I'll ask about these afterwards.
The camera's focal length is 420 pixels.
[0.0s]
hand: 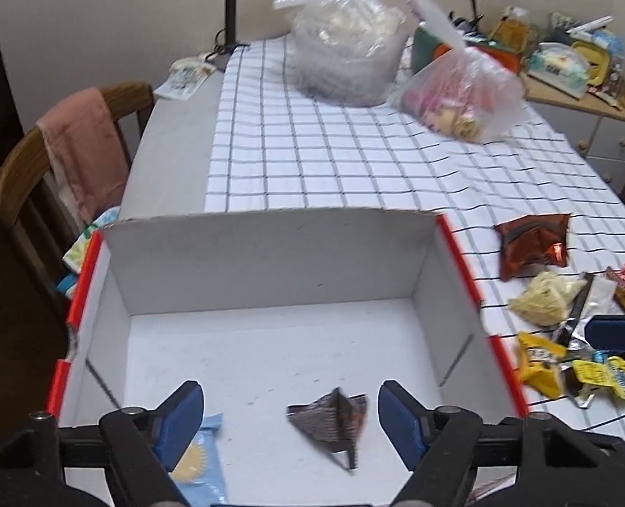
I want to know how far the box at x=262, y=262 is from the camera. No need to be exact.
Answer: approx. 345 mm
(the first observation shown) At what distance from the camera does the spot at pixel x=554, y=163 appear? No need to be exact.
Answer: approx. 648 mm
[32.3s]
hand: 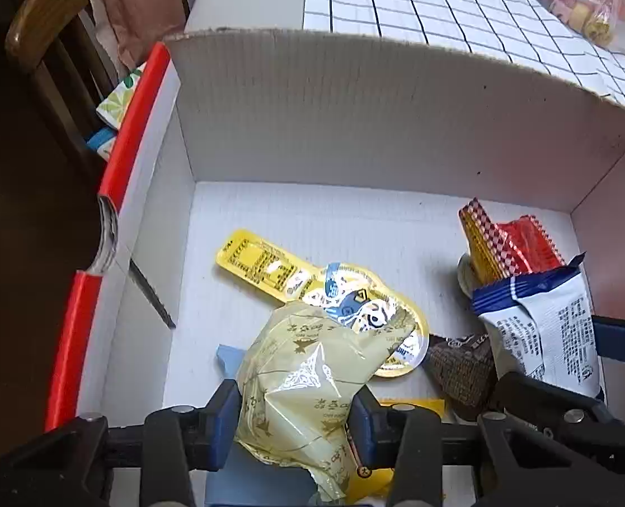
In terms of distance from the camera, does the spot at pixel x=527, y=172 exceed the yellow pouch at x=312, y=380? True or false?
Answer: true
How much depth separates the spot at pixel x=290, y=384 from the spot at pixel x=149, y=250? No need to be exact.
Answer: approx. 41 mm
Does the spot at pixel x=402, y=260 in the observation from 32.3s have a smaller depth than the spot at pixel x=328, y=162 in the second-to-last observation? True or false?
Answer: true
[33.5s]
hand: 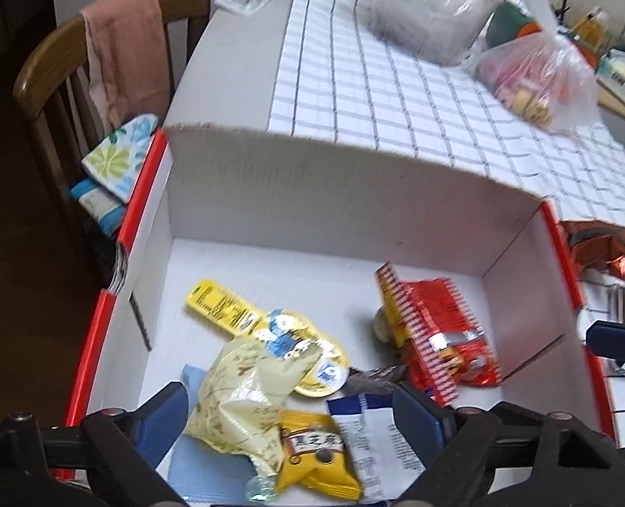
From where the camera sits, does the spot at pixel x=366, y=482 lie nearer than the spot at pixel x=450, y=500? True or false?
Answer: false
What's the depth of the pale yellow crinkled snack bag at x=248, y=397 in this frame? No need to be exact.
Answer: approx. 193 mm
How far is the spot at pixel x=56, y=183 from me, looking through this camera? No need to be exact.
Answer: approx. 552 mm
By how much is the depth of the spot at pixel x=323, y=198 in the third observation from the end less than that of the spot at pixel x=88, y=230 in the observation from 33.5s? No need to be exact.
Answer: 158 mm
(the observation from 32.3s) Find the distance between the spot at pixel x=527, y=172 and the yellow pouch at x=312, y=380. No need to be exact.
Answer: approx. 201 mm
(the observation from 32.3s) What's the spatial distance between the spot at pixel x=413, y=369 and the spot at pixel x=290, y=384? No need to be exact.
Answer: approx. 96 mm
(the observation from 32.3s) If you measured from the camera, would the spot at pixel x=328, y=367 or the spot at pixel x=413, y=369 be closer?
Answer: the spot at pixel x=328, y=367
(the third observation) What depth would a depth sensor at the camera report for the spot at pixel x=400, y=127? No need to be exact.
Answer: approx. 484 mm
